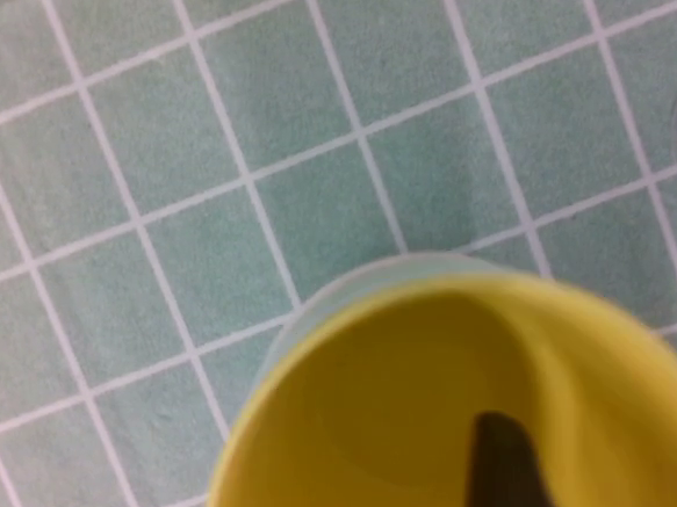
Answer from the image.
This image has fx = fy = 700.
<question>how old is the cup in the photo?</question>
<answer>i can't tell its age from a photo.</answer>
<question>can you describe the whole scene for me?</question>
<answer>a yellow cup-like container is seen from above, with a dark blurry shape over its opening and a pale rounded edge peeking out behind it. it's on a green surface covered with a grid of pale lines.</answer>
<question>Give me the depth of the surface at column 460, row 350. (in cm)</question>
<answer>23.9 centimetres</answer>
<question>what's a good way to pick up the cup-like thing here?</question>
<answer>grip it gently by the rim or sides and keep it upright in case there's something in it.</answer>
